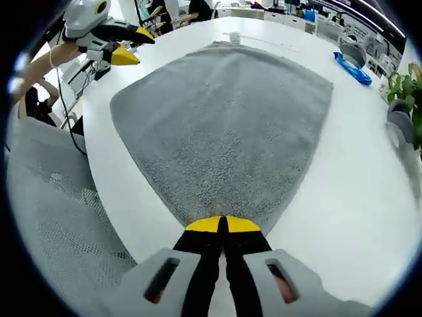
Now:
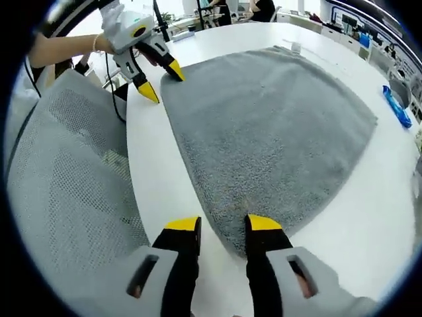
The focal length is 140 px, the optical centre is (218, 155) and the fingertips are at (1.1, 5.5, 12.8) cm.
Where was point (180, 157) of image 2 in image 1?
[145, 179]
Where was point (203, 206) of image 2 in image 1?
[179, 220]
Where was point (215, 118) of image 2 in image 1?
[168, 131]
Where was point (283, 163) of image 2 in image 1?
[243, 154]
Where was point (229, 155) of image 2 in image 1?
[188, 163]
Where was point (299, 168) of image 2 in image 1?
[262, 154]
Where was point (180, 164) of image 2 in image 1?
[147, 186]
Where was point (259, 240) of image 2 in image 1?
[235, 242]
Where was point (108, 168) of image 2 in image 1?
[88, 208]
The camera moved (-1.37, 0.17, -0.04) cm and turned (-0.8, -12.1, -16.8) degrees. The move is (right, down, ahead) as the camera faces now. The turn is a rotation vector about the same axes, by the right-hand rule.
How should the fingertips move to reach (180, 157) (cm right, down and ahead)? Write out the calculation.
Same point in image 1: (145, 179)
Lens distortion: too large to triangulate
Estimated depth ≈ 16.6 cm
Right of the camera = (x - centre x) · depth / focal length = (180 - 218) · 16.6 / 140 = -4.5 cm
Down from the camera = (y - centre y) · depth / focal length = (157 - 155) · 16.6 / 140 = 0.2 cm
Offset = (right, down, depth) - fingertips = (-4.5, 0.2, 16.6) - (1.1, 5.5, 12.8) = (-5.6, -5.3, 3.8) cm
Between the fingers? no
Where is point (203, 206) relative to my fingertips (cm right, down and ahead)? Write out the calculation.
Same point in image 1: (179, 220)
Lens distortion: small
Corrected for the turn = (179, 220) rotated by (0.8, 12.1, 16.8) degrees = (194, 206)
Parallax in x = 194 - 203 = -9 px, too small to triangulate
Estimated depth ≈ 13.5 cm
Right of the camera ≈ -1.5 cm
Down from the camera ≈ 5.2 cm
Offset = (right, down, depth) - fingertips = (-1.5, 5.2, 13.5) - (1.1, 5.5, 12.8) = (-2.6, -0.3, 0.7) cm
Between the fingers? maybe
